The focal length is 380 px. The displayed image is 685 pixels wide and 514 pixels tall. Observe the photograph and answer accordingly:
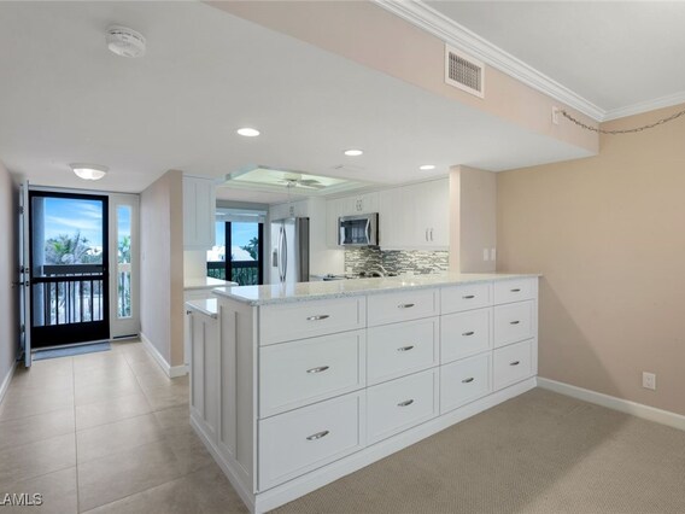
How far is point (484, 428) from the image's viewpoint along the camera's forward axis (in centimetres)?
279

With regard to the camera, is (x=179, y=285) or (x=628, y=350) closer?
(x=628, y=350)

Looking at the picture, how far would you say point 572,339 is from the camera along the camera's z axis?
3424 mm

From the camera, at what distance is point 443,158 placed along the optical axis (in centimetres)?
336

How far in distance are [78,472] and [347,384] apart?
1.66 metres

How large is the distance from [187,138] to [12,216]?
2.74 m

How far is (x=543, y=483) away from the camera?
2.14 metres

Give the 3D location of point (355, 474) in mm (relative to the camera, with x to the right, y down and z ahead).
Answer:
(74, 1262, 2218)

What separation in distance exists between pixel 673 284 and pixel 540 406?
1.36 m

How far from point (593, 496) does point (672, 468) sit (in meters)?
0.69

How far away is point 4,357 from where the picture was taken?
3542mm

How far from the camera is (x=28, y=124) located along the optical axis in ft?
8.00

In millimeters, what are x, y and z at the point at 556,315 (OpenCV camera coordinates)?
(1986, 542, 3536)

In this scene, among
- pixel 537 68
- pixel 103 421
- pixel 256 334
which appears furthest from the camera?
pixel 103 421

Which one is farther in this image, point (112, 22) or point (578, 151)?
point (578, 151)

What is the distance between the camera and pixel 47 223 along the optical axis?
504cm

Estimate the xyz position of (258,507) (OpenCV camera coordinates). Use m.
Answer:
(-0.41, 1.24, 1.90)

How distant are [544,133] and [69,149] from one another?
11.7 feet

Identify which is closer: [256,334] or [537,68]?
[256,334]

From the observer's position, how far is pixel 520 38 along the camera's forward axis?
202 centimetres

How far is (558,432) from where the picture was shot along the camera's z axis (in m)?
2.73

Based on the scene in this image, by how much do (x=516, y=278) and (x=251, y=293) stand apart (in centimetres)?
241

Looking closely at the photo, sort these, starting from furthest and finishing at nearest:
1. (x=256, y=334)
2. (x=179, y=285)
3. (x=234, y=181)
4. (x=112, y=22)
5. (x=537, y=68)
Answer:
(x=234, y=181) > (x=179, y=285) > (x=537, y=68) > (x=256, y=334) > (x=112, y=22)
